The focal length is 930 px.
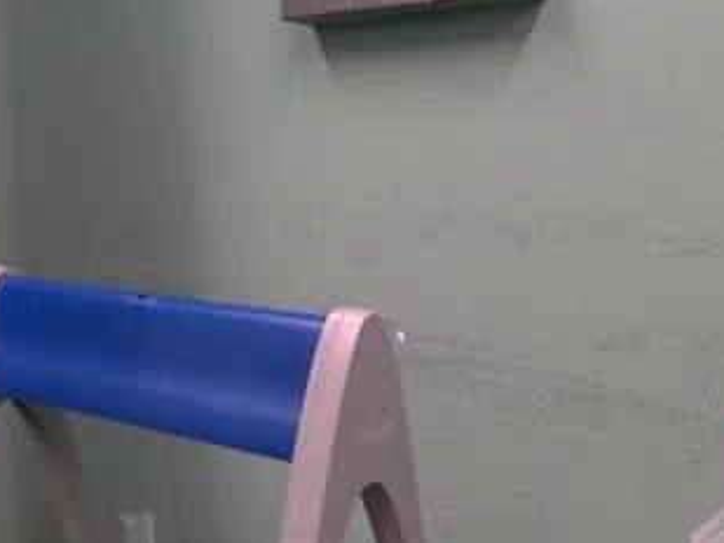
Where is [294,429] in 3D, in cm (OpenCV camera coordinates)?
(-3.0, 7.2, 42.3)

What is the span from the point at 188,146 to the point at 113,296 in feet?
1.803

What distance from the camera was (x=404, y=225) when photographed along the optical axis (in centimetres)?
86.7

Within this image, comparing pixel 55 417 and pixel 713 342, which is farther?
pixel 713 342

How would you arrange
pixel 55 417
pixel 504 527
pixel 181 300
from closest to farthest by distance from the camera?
1. pixel 181 300
2. pixel 55 417
3. pixel 504 527

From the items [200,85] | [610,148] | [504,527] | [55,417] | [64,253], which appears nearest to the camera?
[55,417]

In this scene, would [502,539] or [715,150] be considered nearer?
[715,150]

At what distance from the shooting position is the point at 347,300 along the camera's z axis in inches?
36.03

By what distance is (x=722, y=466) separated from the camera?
0.675 meters

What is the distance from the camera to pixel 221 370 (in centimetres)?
46.1

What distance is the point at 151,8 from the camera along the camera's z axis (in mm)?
1070

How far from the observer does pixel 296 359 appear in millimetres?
431

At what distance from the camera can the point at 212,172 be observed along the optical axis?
40.41 inches

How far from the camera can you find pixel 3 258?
1.293 m

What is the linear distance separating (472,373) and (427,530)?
0.541 feet

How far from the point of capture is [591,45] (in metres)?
0.737

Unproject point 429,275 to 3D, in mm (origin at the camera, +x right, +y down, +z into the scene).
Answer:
(63, 4, 850)

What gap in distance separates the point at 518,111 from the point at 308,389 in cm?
44.1

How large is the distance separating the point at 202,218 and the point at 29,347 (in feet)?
1.621

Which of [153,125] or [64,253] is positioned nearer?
[153,125]

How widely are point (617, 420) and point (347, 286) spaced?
0.305 metres

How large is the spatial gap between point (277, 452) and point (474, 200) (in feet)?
1.438

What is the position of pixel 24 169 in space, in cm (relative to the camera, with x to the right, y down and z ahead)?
(-41.4, -12.2, 124.6)
